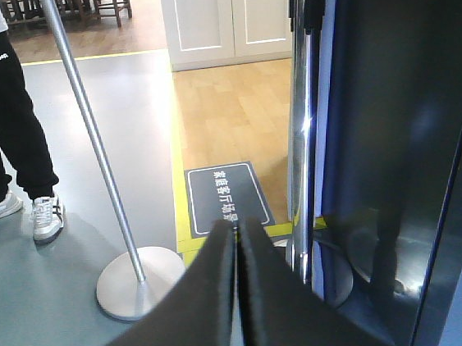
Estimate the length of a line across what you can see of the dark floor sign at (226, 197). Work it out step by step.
Real size ≈ 30.4 cm
Edge pixels: (188, 204), (262, 192)
Size in pixels = √((262 - 188)² + (204 - 192)²) = 75 px
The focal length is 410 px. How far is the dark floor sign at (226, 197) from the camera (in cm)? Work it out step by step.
Depth = focal length · real size / size in pixels = 410 · 30.4 / 75 = 166.2 cm
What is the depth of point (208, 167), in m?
1.860
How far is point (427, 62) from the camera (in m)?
0.732
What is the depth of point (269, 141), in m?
2.027
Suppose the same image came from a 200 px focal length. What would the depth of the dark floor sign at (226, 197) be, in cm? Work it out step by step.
Depth = focal length · real size / size in pixels = 200 · 30.4 / 75 = 81.1 cm
